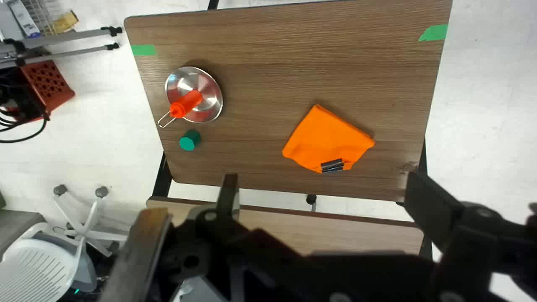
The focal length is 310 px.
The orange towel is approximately 5.8 inches in width.
